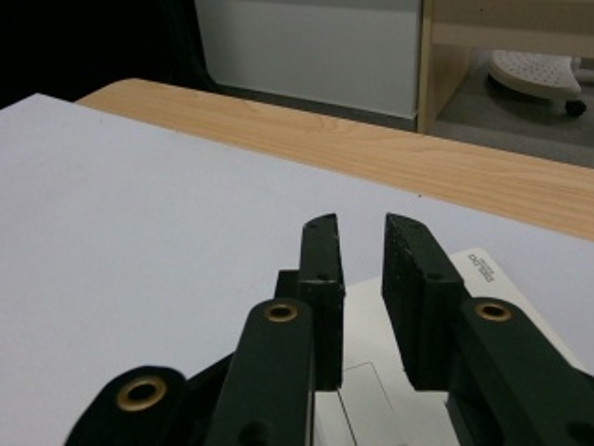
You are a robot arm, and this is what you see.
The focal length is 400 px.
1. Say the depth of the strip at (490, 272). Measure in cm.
15.2 cm
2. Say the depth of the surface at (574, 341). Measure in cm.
15.2 cm
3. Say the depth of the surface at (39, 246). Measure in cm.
24.5 cm
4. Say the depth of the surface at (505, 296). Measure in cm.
14.3 cm
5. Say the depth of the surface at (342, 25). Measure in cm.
132.9 cm
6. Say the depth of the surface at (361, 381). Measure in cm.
12.8 cm
